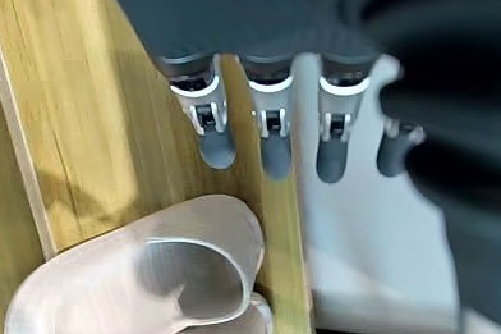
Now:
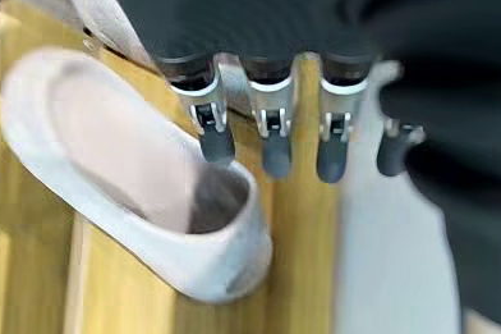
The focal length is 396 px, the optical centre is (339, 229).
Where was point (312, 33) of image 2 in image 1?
on the gripper
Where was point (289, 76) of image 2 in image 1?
on the gripper
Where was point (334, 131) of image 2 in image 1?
on the gripper
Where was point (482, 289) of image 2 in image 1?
on the gripper
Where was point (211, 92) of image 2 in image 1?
on the gripper
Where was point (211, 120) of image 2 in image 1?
on the gripper
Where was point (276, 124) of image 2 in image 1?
on the gripper
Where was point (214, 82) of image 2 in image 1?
on the gripper
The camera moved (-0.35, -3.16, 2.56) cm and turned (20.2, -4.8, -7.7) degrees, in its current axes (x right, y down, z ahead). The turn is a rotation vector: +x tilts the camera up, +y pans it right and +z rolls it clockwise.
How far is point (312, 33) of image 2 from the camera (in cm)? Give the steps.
Same point in image 1: it moves with the camera, so can't triangulate
Depth ~ 7.8 cm
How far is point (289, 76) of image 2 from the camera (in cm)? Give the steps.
Same point in image 1: it moves with the camera, so can't triangulate
Depth ~ 14.1 cm
